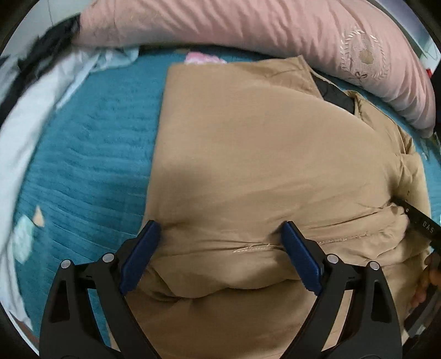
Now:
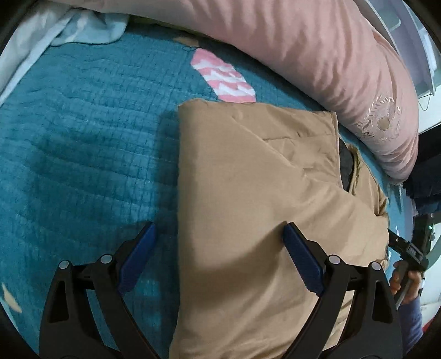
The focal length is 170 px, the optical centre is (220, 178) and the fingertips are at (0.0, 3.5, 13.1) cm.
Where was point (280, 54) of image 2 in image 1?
[238, 34]
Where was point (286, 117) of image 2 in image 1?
[249, 66]
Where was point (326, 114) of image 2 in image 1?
[292, 58]
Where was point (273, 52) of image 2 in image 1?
[233, 35]
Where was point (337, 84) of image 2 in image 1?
[292, 36]
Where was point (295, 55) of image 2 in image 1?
[247, 30]
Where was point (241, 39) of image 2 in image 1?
[209, 36]
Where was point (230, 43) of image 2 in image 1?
[209, 42]
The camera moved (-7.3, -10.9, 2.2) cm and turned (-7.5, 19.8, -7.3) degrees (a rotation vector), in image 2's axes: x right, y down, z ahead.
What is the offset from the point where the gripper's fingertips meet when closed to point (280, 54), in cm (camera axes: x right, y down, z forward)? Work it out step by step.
In image 1: (238, 34)
Lens distortion: significant, but it mostly cancels in the depth
Without the rotation = (238, 34) rotated by (7.5, -19.8, 7.3) degrees = (200, -10)
Disparity in x = 200 - 280 = -80 px
Pixels from centre = 200 - 220 = -20 px
Depth = (focal length * move right - pixels from centre * move ahead) / disparity = (170 * (-7.3) - (-20) * 2.2) / (-80) = (-1241 - (-44)) / (-80) = -1197 / (-80) = 15.0 cm
Right of the camera: about 6.9 cm
Down from the camera: about -14.4 cm
Offset = (right, down, depth) - fingertips = (6.9, -14.4, 15.0) - (0.0, 3.5, 13.1) = (6.9, -17.9, 1.9) cm
Between the fingers? no
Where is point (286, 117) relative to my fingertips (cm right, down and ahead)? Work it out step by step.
In image 1: (249, 66)
Lens distortion: too large to triangulate
Depth: about 14.7 cm
Right of the camera: about 6.3 cm
Down from the camera: about -5.9 cm
Offset = (right, down, depth) - fingertips = (6.3, -5.9, 14.7) - (0.0, 3.5, 13.1) = (6.3, -9.4, 1.6) cm
Between the fingers? no
